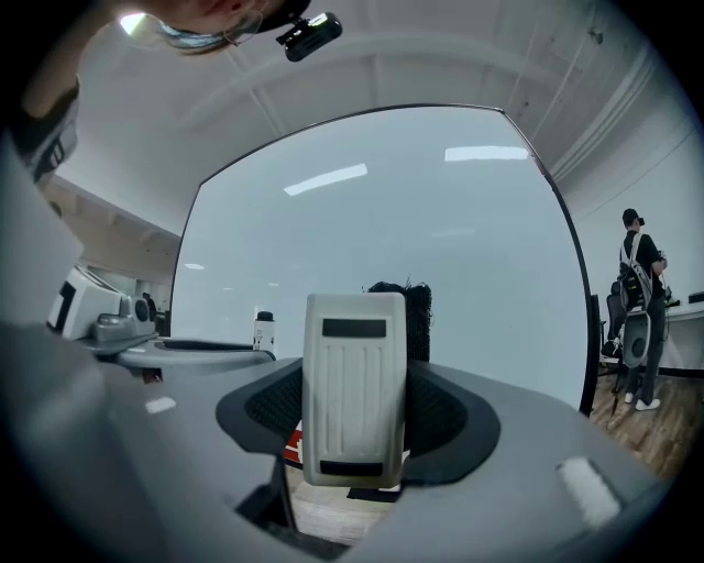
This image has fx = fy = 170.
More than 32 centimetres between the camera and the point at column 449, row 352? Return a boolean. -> False
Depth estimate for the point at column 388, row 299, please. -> The point at column 388, row 299 lies at roughly 8.8 centimetres from the camera.
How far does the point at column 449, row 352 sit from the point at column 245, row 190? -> distance from the point at column 245, row 190 to the point at column 449, row 352 is roughly 67.5 centimetres
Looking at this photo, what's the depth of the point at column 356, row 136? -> In camera coordinates, the point at column 356, row 136 has a depth of 37.5 centimetres.
